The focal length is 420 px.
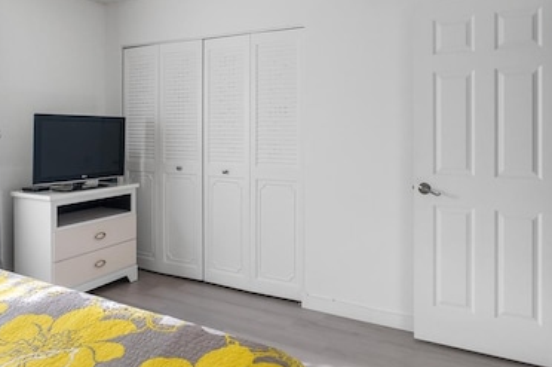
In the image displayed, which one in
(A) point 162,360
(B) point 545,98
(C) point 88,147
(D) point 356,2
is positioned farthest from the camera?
(C) point 88,147

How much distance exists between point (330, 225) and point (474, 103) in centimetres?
131

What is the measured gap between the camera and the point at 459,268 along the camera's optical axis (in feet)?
8.48

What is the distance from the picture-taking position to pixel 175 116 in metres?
3.78

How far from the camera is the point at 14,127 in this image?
339 cm

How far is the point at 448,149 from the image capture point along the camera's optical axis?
2.53 metres

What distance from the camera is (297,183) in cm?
330

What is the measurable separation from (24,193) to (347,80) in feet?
8.44

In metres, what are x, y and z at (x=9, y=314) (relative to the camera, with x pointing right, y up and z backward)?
(-0.95, -0.45, -1.58)

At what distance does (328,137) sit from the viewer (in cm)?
306

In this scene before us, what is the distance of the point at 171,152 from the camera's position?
3.85 m

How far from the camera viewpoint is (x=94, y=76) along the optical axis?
157 inches

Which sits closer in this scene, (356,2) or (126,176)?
(356,2)

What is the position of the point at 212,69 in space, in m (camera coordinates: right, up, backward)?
(-0.54, 0.99, -3.53)

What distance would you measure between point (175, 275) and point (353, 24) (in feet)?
8.81

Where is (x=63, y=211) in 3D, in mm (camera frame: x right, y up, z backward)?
(-1831, -222, -3708)

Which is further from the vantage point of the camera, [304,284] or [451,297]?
[304,284]

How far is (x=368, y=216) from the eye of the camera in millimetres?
2986

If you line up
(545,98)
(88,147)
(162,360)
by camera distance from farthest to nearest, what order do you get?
1. (88,147)
2. (545,98)
3. (162,360)

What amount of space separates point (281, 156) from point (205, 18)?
4.50 feet

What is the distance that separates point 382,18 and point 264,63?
984mm

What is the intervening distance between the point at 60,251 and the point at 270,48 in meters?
2.21

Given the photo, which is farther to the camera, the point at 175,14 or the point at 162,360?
the point at 175,14
